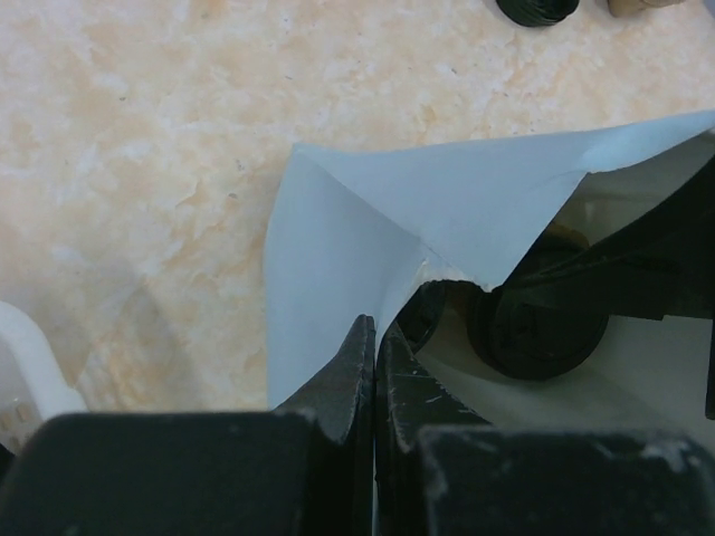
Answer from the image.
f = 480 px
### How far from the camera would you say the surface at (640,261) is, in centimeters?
Close to 15.4cm.

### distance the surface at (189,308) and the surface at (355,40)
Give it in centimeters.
That's roughly 27.4cm.

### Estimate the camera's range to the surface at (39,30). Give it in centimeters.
I'd say 36.4cm.

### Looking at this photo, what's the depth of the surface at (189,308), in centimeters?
It's 34.4cm away.

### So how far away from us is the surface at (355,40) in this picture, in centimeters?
The camera is 43.1cm from the surface at (355,40).

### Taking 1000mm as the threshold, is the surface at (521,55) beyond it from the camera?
No.

